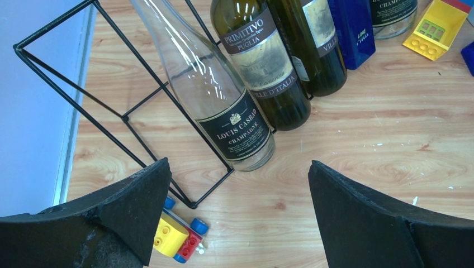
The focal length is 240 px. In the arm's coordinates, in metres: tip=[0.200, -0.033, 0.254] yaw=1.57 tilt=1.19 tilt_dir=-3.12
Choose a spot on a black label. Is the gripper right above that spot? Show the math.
Black label: at (237, 129)
Spot straight below the gripper: (244, 192)
Error right in the image ≈ -0.007 m
Error up in the image ≈ 0.068 m
Image right, in the arm's axes = (cos(yaw), sin(yaw)) = (cos(1.57), sin(1.57)) = (0.001, 1.000)
Image up, in the arm's axes = (-sin(yaw), cos(yaw)) = (-1.000, 0.001)
Move = error right * image right + error up * image up = -0.007 * (0.001, 1.000) + 0.068 * (-1.000, 0.001) = (-0.068, -0.007) m
New position = tip + move = (0.200, -0.033) + (-0.068, -0.007) = (0.132, -0.040) m
Length of the move = sqrt((-0.068)^2 + (-0.007)^2) = 0.068 m
Lined up (within 0.02 m)? 0.068 >= 0.02, so no
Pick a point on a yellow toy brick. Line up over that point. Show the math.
Yellow toy brick: at (171, 234)
Spot straight below the gripper: (244, 192)
Error right in the image ≈ -0.087 m
Error up in the image ≈ -0.058 m
Image right, in the arm's axes = (cos(yaw), sin(yaw)) = (cos(1.57), sin(1.57)) = (0.001, 1.000)
Image up, in the arm's axes = (-sin(yaw), cos(yaw)) = (-1.000, 0.001)
Move = error right * image right + error up * image up = -0.087 * (0.001, 1.000) + (-0.058) * (-1.000, 0.001) = (0.058, -0.087) m
New position = tip + move = (0.200, -0.033) + (0.058, -0.087) = (0.258, -0.120) m
Length of the move = sqrt(0.058^2 + (-0.087)^2) = 0.105 m
Lined up already (within 0.02 m)? 0.105 >= 0.02, so no
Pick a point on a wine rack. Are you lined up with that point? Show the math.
Wine rack: at (27, 57)
Spot straight below the gripper: (244, 192)
Error right in the image ≈ -0.205 m
Error up in the image ≈ 0.109 m
Image right, in the arm's axes = (cos(yaw), sin(yaw)) = (cos(1.57), sin(1.57)) = (0.001, 1.000)
Image up, in the arm's axes = (-sin(yaw), cos(yaw)) = (-1.000, 0.001)
Move = error right * image right + error up * image up = -0.205 * (0.001, 1.000) + 0.109 * (-1.000, 0.001) = (-0.109, -0.205) m
New position = tip + move = (0.200, -0.033) + (-0.109, -0.205) = (0.091, -0.238) m
Length of the move = sqrt((-0.109)^2 + (-0.205)^2) = 0.232 m
Lined up (within 0.02 m)? 0.232 >= 0.02, so no
